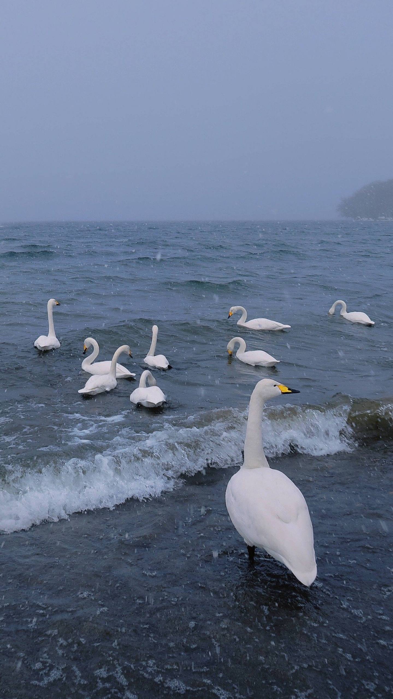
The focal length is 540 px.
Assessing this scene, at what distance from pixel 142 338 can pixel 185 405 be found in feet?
17.3

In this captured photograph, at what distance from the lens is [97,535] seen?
478cm

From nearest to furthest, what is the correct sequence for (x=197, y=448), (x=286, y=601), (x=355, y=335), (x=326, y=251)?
(x=286, y=601) < (x=197, y=448) < (x=355, y=335) < (x=326, y=251)

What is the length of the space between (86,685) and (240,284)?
20.4 metres

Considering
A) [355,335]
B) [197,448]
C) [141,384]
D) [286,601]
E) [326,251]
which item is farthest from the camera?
[326,251]

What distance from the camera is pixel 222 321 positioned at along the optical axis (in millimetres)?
15664

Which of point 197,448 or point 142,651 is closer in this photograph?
point 142,651

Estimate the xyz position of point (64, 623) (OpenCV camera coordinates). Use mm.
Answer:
(-885, 1833, 3623)

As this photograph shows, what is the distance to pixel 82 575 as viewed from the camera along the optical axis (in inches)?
163

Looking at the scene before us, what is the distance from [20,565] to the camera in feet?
14.0

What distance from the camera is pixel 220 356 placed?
1225cm

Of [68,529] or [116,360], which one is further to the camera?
[116,360]

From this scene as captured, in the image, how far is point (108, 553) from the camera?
4449 millimetres

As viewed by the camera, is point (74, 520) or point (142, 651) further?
point (74, 520)

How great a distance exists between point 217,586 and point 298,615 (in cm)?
63

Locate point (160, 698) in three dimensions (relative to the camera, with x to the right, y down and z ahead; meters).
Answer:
(-0.21, 1.99, 3.09)

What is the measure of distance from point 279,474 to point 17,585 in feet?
7.12

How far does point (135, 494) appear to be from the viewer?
564 centimetres

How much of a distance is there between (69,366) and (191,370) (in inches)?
96.2

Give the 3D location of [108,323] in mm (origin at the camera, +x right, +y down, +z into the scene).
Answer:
(-2371, -701, 14578)

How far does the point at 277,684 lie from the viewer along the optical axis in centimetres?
318

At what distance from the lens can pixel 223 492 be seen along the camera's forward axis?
5.69 meters

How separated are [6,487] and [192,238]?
4647 cm
